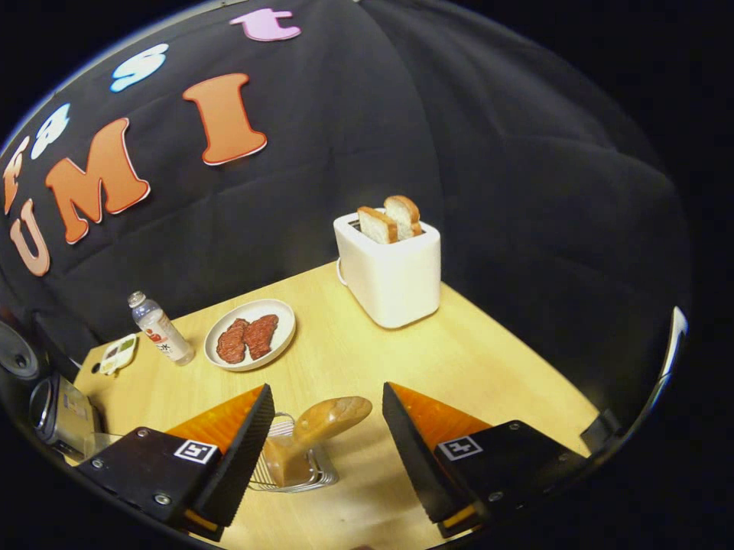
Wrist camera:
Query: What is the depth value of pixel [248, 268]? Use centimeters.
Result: 59.9
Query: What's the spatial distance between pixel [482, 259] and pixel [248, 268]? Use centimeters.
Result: 66.0
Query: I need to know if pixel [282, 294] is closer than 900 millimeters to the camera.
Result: yes
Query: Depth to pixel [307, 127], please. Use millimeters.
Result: 483
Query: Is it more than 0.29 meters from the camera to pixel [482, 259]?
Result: yes
